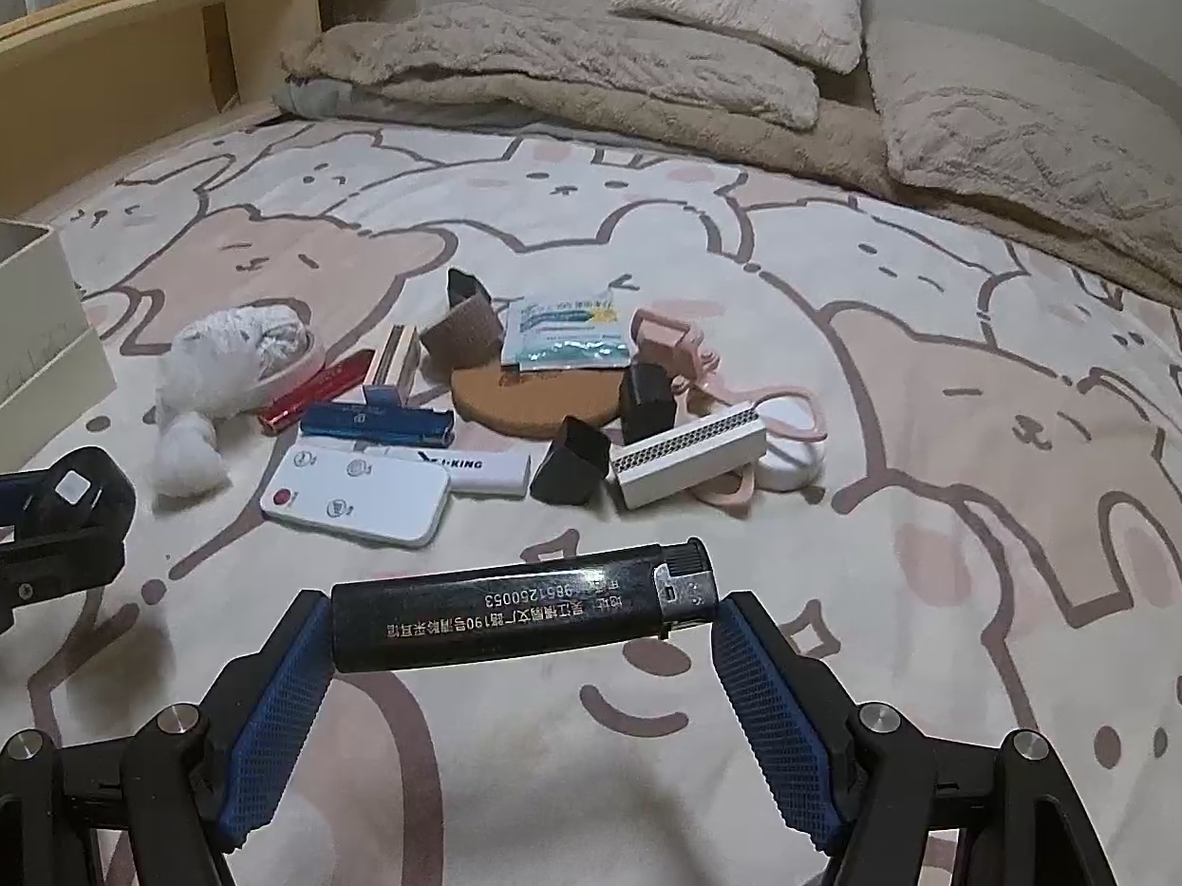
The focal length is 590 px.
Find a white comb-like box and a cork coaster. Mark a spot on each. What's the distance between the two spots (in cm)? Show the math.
White comb-like box: pixel (657, 466), depth ≈ 23.0 cm
Cork coaster: pixel (531, 403), depth ≈ 28.5 cm
Gap in the image plane ≈ 5.8 cm
Depth gap = 28.5 - 23.0 = 5.5 cm
Straight-line distance = sqrt(gap in the image plane^2 + depth gap^2) = sqrt(5.8^2 + 5.5^2) = 8.0 cm
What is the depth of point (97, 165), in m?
0.742
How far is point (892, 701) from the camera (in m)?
0.165
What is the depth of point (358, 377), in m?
0.322
